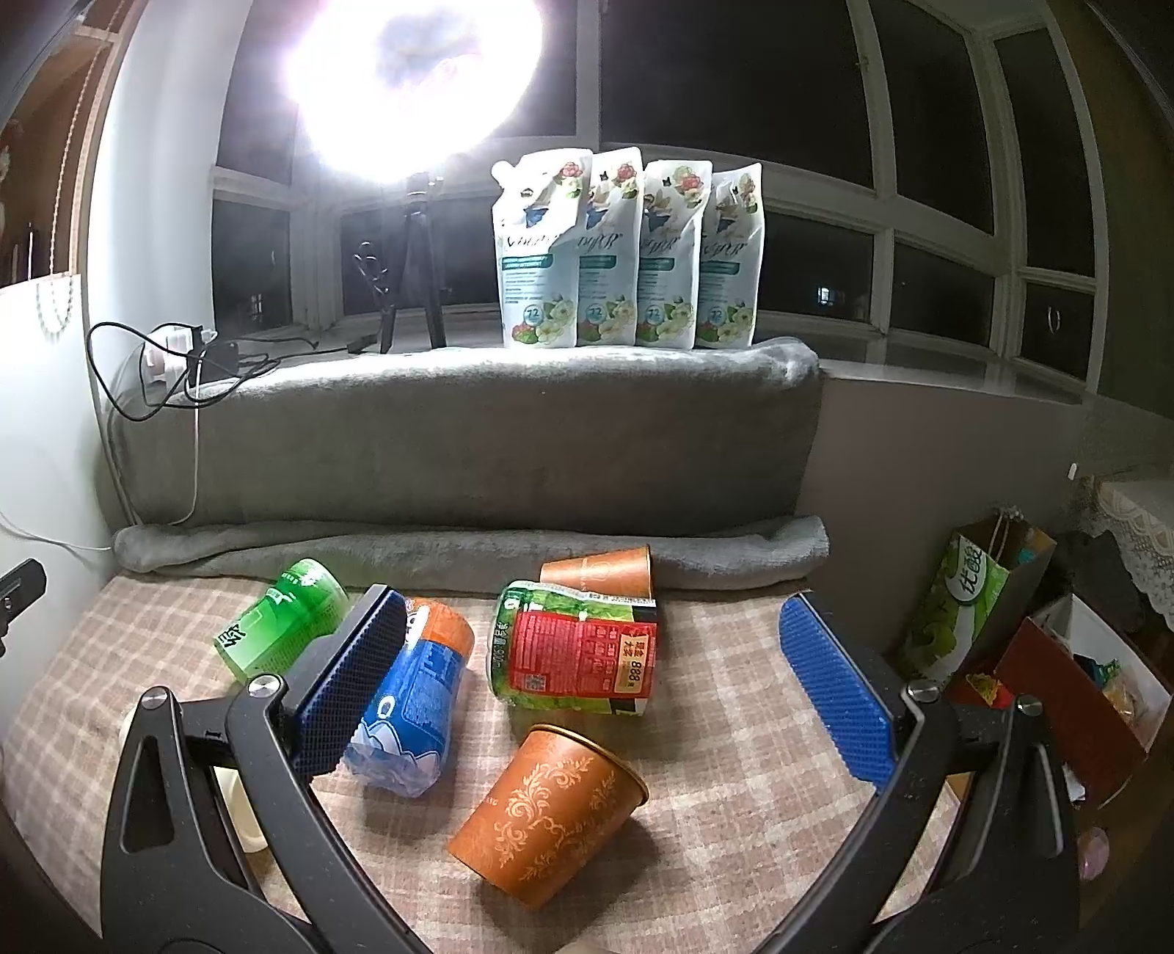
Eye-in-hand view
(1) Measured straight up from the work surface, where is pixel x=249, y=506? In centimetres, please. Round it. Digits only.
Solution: 6
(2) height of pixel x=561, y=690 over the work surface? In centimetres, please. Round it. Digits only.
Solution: 5
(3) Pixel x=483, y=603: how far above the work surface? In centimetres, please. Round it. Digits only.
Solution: 0
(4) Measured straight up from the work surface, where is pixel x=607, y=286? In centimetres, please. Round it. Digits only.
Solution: 25
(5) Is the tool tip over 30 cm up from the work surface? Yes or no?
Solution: No.
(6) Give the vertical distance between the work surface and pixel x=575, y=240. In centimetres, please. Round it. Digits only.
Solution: 30
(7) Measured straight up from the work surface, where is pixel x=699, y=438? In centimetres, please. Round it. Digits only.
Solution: 13
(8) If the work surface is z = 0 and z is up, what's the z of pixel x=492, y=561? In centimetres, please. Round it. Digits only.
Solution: 3
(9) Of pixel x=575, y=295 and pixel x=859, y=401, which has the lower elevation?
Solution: pixel x=859, y=401
